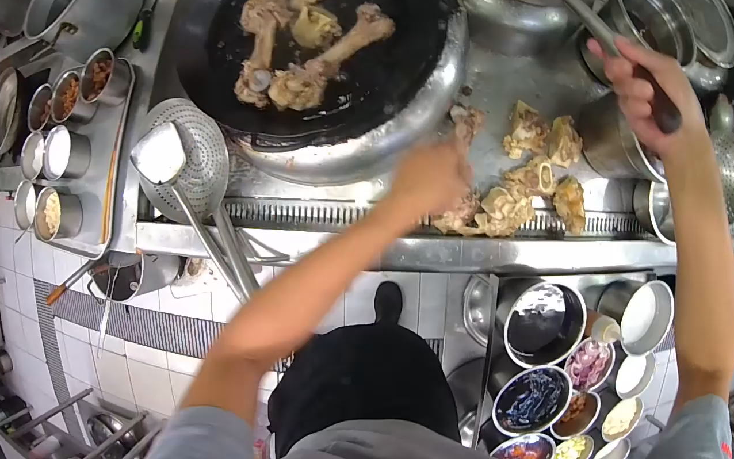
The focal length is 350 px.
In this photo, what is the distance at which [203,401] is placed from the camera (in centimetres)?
26.2

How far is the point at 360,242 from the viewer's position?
1.267 feet

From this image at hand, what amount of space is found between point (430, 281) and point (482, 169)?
83.6cm

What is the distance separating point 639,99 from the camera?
0.226 meters

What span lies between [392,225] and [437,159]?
0.093 meters

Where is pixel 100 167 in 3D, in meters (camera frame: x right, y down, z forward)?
(-0.601, -0.127, 0.618)

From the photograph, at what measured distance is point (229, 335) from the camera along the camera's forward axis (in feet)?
1.054

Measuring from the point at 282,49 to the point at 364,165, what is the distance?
0.253 meters

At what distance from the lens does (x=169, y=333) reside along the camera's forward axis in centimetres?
170.4

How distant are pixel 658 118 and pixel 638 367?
61.6 cm

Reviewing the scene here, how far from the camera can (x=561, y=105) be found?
0.645 metres

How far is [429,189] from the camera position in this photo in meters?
0.393

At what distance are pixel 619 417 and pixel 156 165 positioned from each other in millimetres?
1151

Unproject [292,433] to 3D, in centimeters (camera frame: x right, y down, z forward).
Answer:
(-13.9, 36.8, 55.1)

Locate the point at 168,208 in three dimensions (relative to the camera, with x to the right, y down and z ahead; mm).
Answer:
(-417, -38, 657)

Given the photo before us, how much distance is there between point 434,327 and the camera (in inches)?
54.57

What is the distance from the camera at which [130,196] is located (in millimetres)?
627
